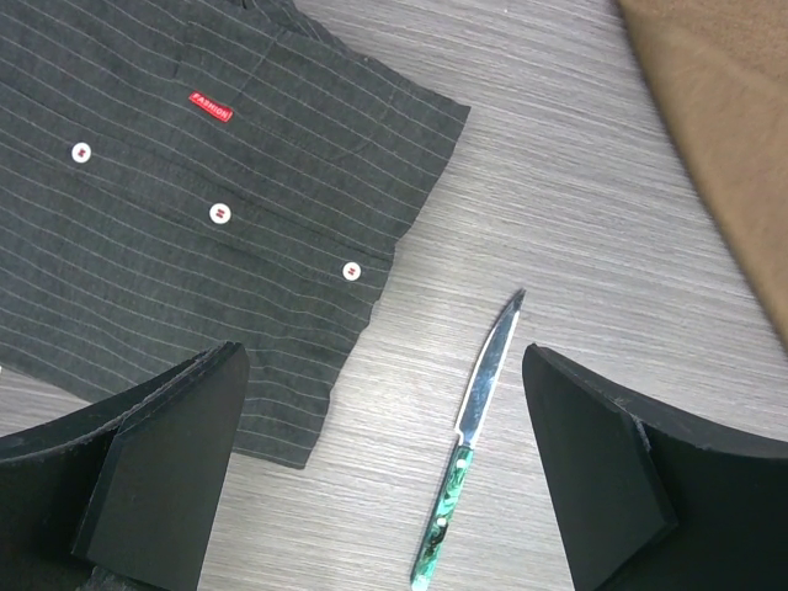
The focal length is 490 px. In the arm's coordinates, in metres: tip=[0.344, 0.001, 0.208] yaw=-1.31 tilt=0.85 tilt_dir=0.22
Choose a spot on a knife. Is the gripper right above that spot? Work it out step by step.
Knife: pixel (485, 374)
Going straight down, the gripper lands at: (372, 317)
Error right in the image ≈ 0.083 m
Error up in the image ≈ -0.043 m
Image right, in the arm's axes = (cos(yaw), sin(yaw)) = (cos(-1.31), sin(-1.31)) = (0.258, -0.966)
Image up, in the arm's axes = (-sin(yaw), cos(yaw)) = (0.966, 0.258)
Move = error right × image right + error up × image up = 0.083 × (0.258, -0.966) + (-0.043) × (0.966, 0.258) = (-0.020, -0.091) m
New position = tip + move = (0.344, 0.001) + (-0.020, -0.091) = (0.324, -0.090) m
Distance to move = √((-0.020)² + (-0.091)²) = 0.093 m
Lined up (within 0.02 m)? 0.093 ≥ 0.02, so no
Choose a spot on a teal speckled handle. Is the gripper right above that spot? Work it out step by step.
Teal speckled handle: pixel (447, 499)
Going straight down, the gripper lands at: (372, 317)
Error right in the image ≈ 0.055 m
Error up in the image ≈ -0.134 m
Image right, in the arm's axes = (cos(yaw), sin(yaw)) = (cos(-1.31), sin(-1.31)) = (0.258, -0.966)
Image up, in the arm's axes = (-sin(yaw), cos(yaw)) = (0.966, 0.258)
Move = error right × image right + error up × image up = 0.055 × (0.258, -0.966) + (-0.134) × (0.966, 0.258) = (-0.115, -0.088) m
New position = tip + move = (0.344, 0.001) + (-0.115, -0.088) = (0.229, -0.087) m
Distance to move = √((-0.115)² + (-0.088)²) = 0.145 m
Lined up (within 0.02 m)? 0.145 ≥ 0.02, so no
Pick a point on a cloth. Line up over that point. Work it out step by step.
Cloth: pixel (170, 227)
Going straight down, the gripper lands at: (372, 317)
Error right in the image ≈ -0.117 m
Error up in the image ≈ 0.055 m
Image right, in the arm's axes = (cos(yaw), sin(yaw)) = (cos(-1.31), sin(-1.31)) = (0.258, -0.966)
Image up, in the arm's axes = (-sin(yaw), cos(yaw)) = (0.966, 0.258)
Move = error right × image right + error up × image up = -0.117 × (0.258, -0.966) + 0.055 × (0.966, 0.258) = (0.023, 0.127) m
New position = tip + move = (0.344, 0.001) + (0.023, 0.127) = (0.367, 0.128) m
Distance to move = √(0.023² + 0.127²) = 0.129 m
Lined up already (within 0.02 m)? 0.129 ≥ 0.02, so no
